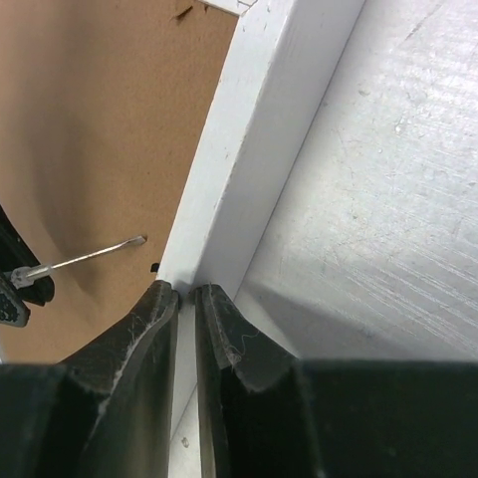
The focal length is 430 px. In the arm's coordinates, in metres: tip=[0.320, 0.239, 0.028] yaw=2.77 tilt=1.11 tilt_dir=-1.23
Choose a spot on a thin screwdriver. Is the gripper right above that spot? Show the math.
Thin screwdriver: at (26, 274)
Going straight down, the gripper lands at: (186, 291)
Offset right in the image ≈ -0.093 m
Offset up in the image ≈ -0.006 m, after correcting for the viewing angle (in raw pixels, the point is above the landing spot)
Image right, in the arm's axes = (cos(yaw), sin(yaw)) = (cos(2.77), sin(2.77)) = (-0.932, 0.363)
Image up, in the arm's axes = (-sin(yaw), cos(yaw)) = (-0.363, -0.932)
Move = offset right × image right + offset up × image up = -0.093 × (-0.932, 0.363) + (-0.006) × (-0.363, -0.932) = (0.089, -0.028) m
New position = tip + move = (0.320, 0.239) + (0.089, -0.028) = (0.409, 0.211) m
Length of the move = √(0.089² + (-0.028)²) = 0.093 m
Lined up (within 0.02 m)? 0.093 ≥ 0.02, so no
